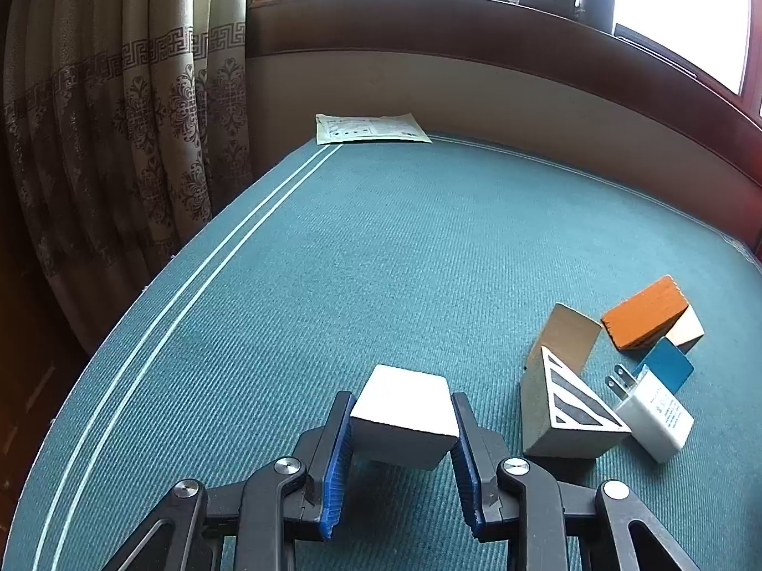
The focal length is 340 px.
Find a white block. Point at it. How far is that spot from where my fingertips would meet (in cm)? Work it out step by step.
Where the fingertips would meet: at (398, 401), depth ≈ 13.1 cm
White block: at (404, 413), depth ≈ 9.6 cm
Ahead = object depth - fingertip depth = 9.6 - 13.1 = -3.5 cm
Right of the fingertips ≈ 0.2 cm
Down from the fingertips ≈ -0.5 cm
Total distance = √(ahead² + right² + down²) = √((-3.5)² + 0.2² + (-0.5)²) = 3.5 cm
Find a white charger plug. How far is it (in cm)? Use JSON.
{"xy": [651, 413], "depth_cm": 12.8}
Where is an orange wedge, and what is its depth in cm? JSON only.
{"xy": [645, 314], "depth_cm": 17.7}
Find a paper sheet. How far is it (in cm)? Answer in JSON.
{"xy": [368, 128], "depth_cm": 40.6}
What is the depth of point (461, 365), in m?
0.168
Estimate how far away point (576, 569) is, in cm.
9.0
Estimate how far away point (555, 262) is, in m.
0.241
